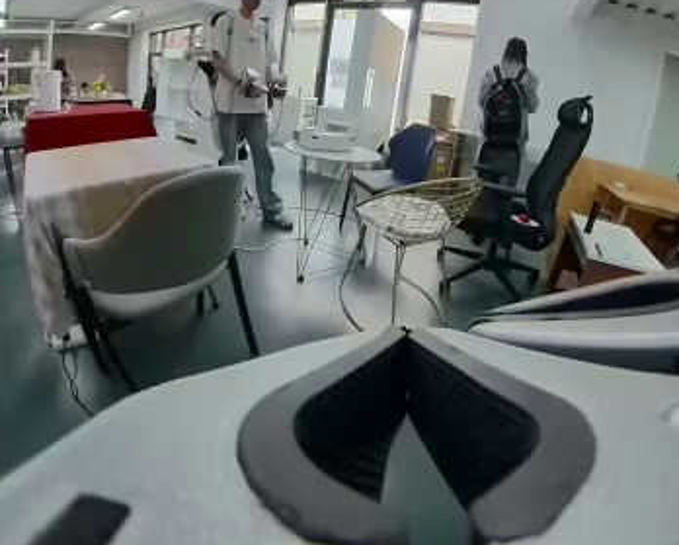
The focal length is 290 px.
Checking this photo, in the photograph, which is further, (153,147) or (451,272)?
(451,272)

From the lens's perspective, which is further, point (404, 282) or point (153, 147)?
point (404, 282)

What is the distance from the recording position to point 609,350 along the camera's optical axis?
2.24 inches

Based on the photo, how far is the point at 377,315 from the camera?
1.460 meters

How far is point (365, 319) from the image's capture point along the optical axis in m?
1.437

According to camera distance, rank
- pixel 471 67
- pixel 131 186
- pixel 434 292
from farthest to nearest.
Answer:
pixel 471 67 > pixel 434 292 > pixel 131 186

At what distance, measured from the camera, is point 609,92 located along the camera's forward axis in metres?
2.060

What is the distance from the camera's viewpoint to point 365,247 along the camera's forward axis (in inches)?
75.72

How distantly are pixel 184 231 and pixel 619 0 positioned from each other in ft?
14.404

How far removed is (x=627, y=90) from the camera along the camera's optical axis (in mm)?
1925

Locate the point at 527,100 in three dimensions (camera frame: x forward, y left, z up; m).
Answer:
(2.002, -1.702, 1.511)

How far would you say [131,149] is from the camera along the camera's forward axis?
109.6 cm

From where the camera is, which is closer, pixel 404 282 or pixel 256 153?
pixel 404 282

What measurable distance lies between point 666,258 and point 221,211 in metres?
4.136

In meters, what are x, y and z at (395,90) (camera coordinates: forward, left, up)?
(3.528, -0.708, 2.515)

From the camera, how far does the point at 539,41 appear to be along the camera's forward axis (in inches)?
87.28

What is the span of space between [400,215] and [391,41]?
311.9 cm

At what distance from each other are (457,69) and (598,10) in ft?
6.634

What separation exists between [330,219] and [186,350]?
1.442 metres

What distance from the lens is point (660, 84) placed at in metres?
1.647

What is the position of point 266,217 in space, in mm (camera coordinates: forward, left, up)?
(2183, 547, 385)

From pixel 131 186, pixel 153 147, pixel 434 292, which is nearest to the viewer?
pixel 131 186

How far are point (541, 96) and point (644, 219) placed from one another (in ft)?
6.347
